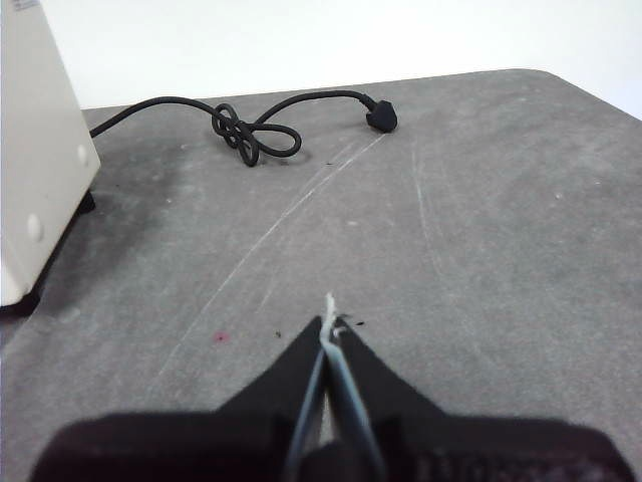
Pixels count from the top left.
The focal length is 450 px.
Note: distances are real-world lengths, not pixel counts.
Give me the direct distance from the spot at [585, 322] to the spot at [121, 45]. around 665 millimetres
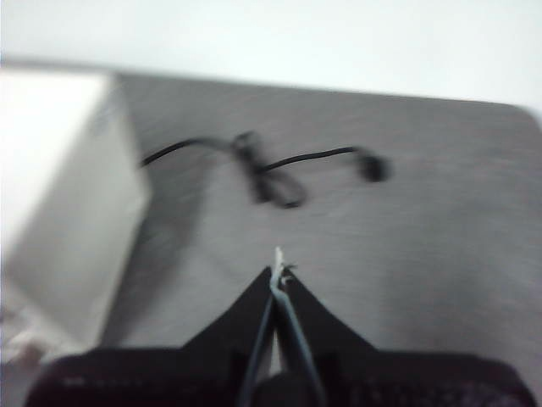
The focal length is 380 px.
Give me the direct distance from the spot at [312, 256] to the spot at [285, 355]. around 371 millimetres
